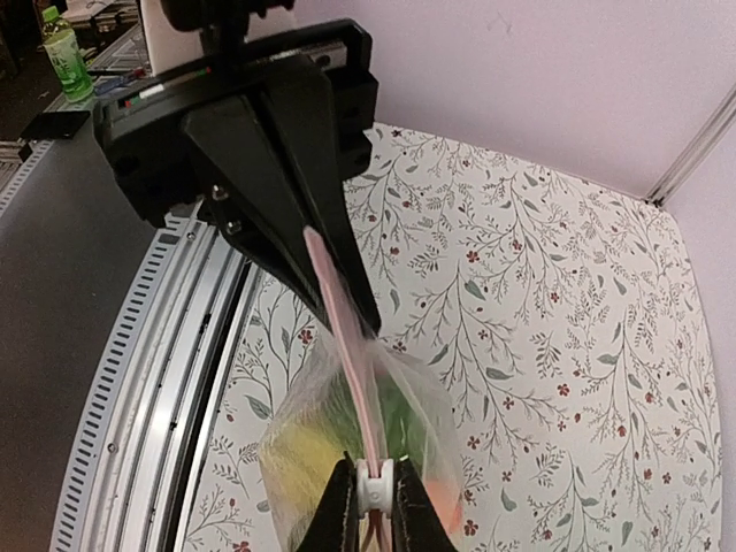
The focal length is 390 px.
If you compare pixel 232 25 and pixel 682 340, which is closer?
pixel 232 25

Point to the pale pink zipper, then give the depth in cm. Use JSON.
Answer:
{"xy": [346, 346], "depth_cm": 9.5}

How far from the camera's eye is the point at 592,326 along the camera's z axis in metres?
0.470

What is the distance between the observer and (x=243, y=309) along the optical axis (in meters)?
0.431

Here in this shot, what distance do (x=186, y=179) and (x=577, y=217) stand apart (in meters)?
0.604

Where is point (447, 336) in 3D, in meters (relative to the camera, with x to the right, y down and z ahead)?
(0.091, 0.073, 0.442)

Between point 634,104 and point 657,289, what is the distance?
32.1cm

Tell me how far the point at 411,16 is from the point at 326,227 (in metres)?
0.550

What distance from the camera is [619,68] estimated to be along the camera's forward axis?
0.487 m

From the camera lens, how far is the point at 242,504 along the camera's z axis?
1.058 feet

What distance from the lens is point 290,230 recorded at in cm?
9.9

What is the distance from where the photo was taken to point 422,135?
2.037 ft

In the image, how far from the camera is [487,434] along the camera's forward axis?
1.270 feet

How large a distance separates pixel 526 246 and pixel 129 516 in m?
0.594

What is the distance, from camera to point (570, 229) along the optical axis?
55.6 cm

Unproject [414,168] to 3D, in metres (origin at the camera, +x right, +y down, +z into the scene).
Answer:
(0.068, -0.157, 0.576)

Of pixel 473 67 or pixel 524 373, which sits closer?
pixel 524 373

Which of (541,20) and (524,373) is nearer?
(524,373)
